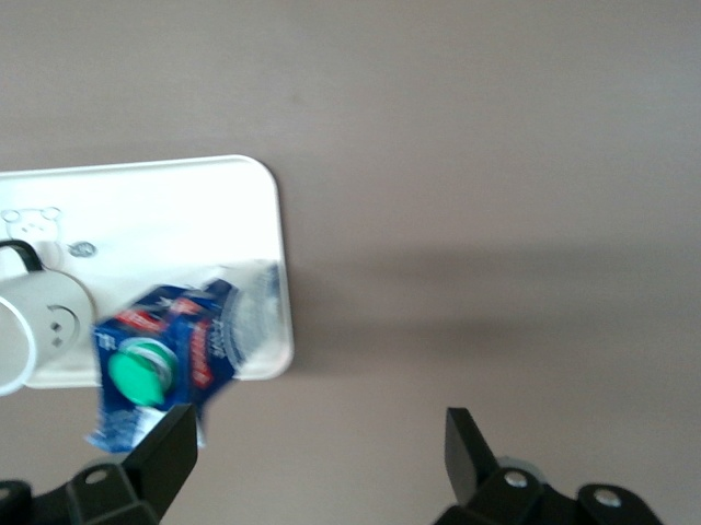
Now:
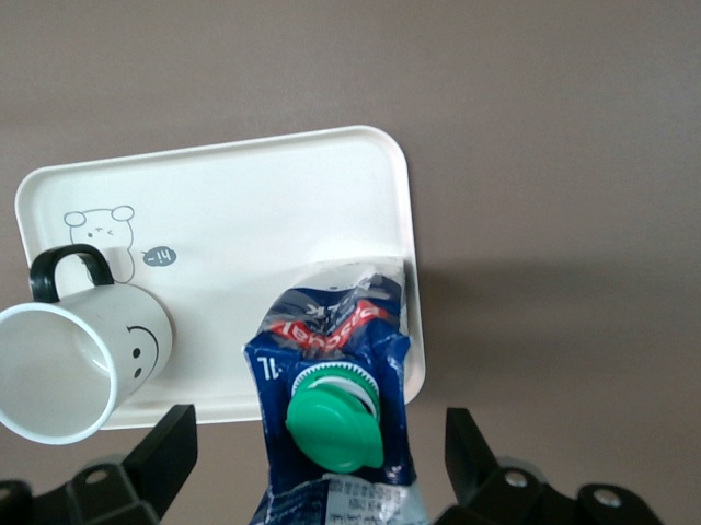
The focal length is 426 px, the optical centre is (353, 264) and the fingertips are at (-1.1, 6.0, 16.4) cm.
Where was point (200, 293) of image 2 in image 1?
[116, 280]
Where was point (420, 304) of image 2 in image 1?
[289, 298]
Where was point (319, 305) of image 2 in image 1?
[169, 298]
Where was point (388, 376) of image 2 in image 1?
[177, 350]
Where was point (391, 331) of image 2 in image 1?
[185, 321]
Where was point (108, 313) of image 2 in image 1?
[33, 295]
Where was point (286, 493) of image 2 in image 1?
[111, 417]
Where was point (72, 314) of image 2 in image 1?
[0, 297]
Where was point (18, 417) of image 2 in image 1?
out of view
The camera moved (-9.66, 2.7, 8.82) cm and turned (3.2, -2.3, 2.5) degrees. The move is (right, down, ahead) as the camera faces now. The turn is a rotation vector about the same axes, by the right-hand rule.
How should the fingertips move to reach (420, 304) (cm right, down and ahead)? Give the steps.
In image 1: (289, 298)
Lens distortion: small
Corrected for the turn = (289, 298) rotated by (-3.2, 2.3, -2.5) degrees = (308, 324)
Parallax in x = 308 − 420 = -112 px
Pixels from centre = 308 − 353 = -45 px
Depth = (focal length × move right − pixels from centre × move ahead) ÷ parallax = (426 × (-9.66) − (-45) × 8.82) ÷ (-112) = (-4115.16 − (-396.9)) ÷ (-112) = -3718.26 ÷ (-112) = 33.2 cm
Right of the camera = (x − centre x) × depth ÷ focal length = (420 − 353) × 33.2 ÷ 426 = 5.2 cm
Down from the camera = (y − centre y) × depth ÷ focal length = (304 − 264) × 33.2 ÷ 426 = 3.1 cm
From the fingertips = (right, down, depth) − fingertips = (5.2, 3.1, 33.2) − (-1.1, 6.0, 16.4) = (6.3, -2.9, 16.8) cm
Between the fingers? no
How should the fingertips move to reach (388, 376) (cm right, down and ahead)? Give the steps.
In image 1: (177, 350)
Lens distortion: small
Corrected for the turn = (177, 350) rotated by (-3.2, 2.3, -2.5) degrees = (199, 381)
Parallax in x = 199 − 388 = -189 px
Pixels from centre = 199 − 353 = -154 px
Depth = (focal length × move right − pixels from centre × move ahead) ÷ parallax = (426 × (-9.66) − (-154) × 8.82) ÷ (-189) = (-4115.16 − (-1358.28)) ÷ (-189) = -2756.88 ÷ (-189) = 14.6 cm
Right of the camera = (x − centre x) × depth ÷ focal length = (388 − 353) × 14.6 ÷ 426 = 1.2 cm
Down from the camera = (y − centre y) × depth ÷ focal length = (376 − 264) × 14.6 ÷ 426 = 3.8 cm
From the fingertips = (right, down, depth) − fingertips = (1.2, 3.8, 14.6) − (-1.1, 6.0, 16.4) = (2.3, -2.2, -1.8) cm
Between the fingers? no
